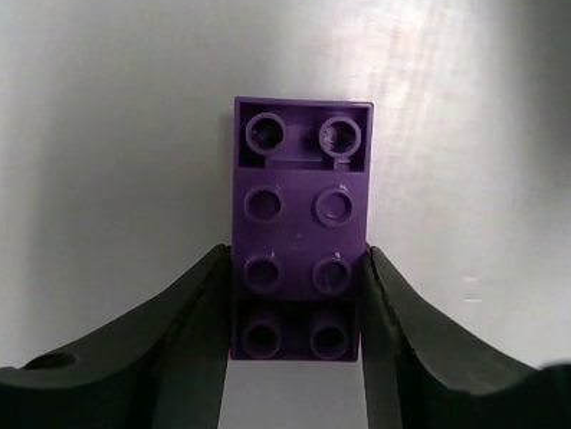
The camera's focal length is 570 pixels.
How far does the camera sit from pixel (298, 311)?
137 millimeters.
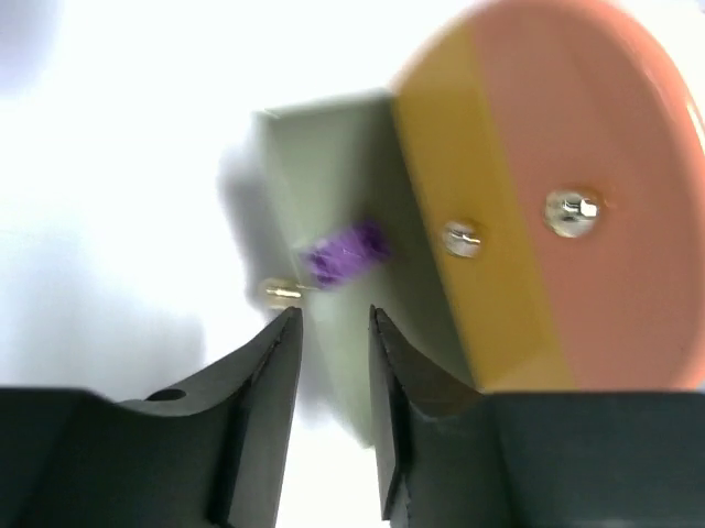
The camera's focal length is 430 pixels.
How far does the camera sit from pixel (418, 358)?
99 millimeters.
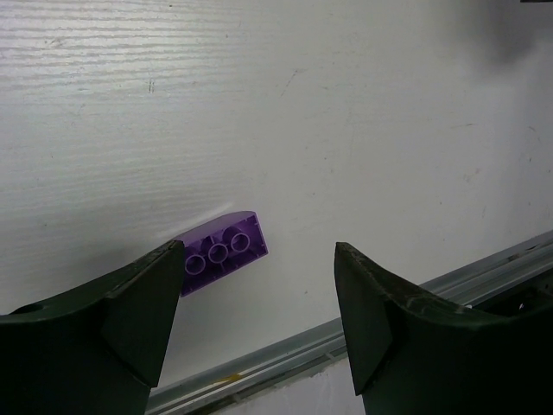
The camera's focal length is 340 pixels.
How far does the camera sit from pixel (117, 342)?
87 millimeters.
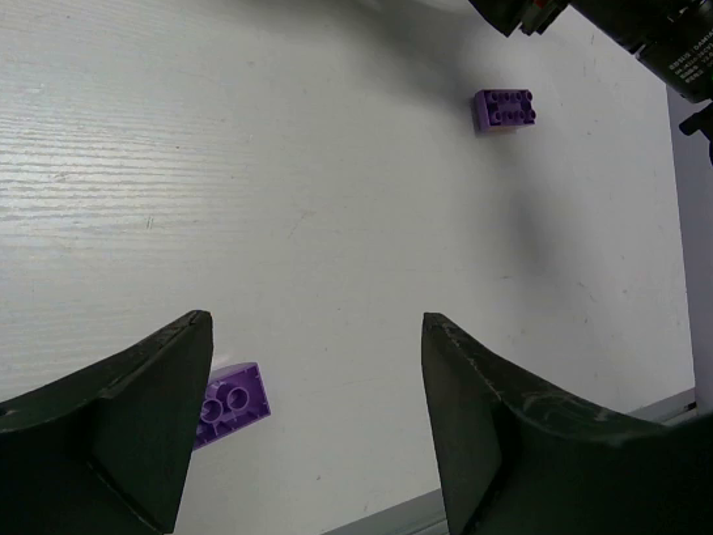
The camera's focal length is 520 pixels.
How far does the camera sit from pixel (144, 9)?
283 millimeters.
